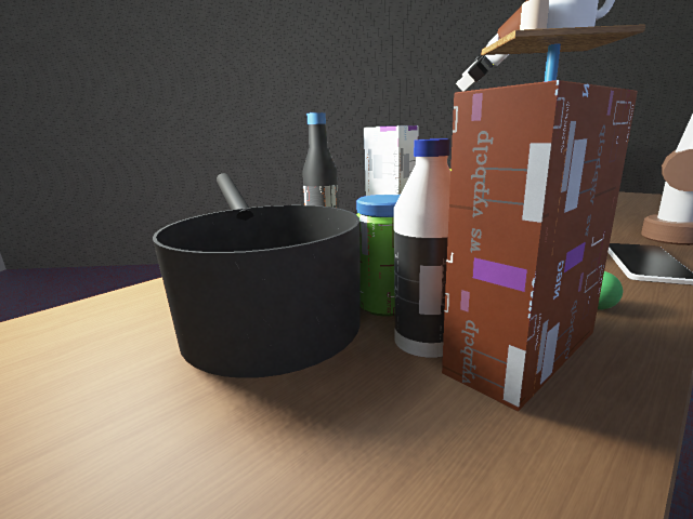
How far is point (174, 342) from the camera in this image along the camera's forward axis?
0.395 meters

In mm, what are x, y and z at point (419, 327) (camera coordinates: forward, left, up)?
(342, -66, -61)

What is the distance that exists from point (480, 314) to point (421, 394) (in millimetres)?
79

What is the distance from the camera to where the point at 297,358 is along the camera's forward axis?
33.3cm

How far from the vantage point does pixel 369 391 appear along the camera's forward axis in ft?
1.005

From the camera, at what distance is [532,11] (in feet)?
1.424

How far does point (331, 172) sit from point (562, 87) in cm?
45.3

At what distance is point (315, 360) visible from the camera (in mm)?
344

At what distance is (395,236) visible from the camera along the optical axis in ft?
1.113

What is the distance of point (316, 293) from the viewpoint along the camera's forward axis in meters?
0.325

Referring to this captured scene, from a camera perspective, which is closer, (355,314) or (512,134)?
(512,134)

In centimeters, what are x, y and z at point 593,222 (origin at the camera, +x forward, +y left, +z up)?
(30.3, -19.7, 3.0)

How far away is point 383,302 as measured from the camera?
0.418m

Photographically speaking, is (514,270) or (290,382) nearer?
(514,270)

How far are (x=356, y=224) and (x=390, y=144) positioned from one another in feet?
1.066

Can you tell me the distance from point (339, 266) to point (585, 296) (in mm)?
215

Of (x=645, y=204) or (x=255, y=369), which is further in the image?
(x=645, y=204)
